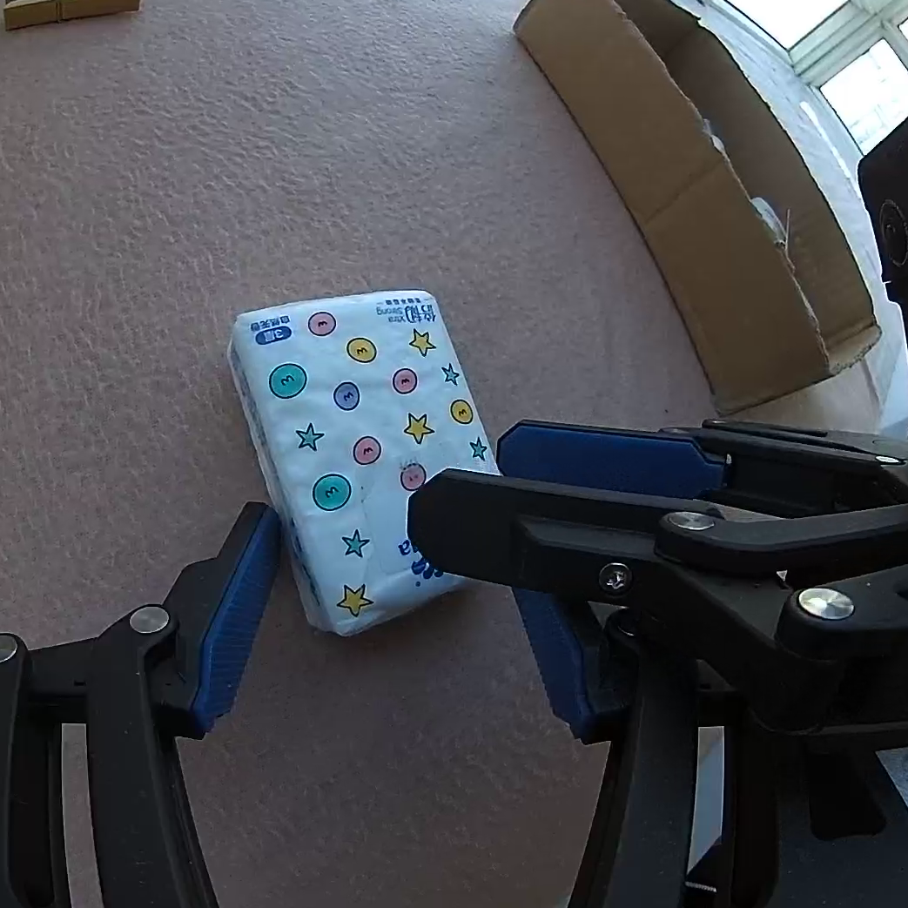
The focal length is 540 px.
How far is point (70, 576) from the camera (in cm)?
10.3
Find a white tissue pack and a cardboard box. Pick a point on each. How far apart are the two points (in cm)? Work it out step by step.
White tissue pack: pixel (358, 403), depth ≈ 11.6 cm
Cardboard box: pixel (774, 317), depth ≈ 18.4 cm
Difference across the image ≈ 17.0 cm
Depth difference = 18.4 - 11.6 = 6.8 cm
Total distance = sqrt(difference across the image^2 + depth difference^2) = sqrt(17.0^2 + 6.8^2) = 18.3 cm
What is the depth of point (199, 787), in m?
0.096
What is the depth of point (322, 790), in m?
0.107
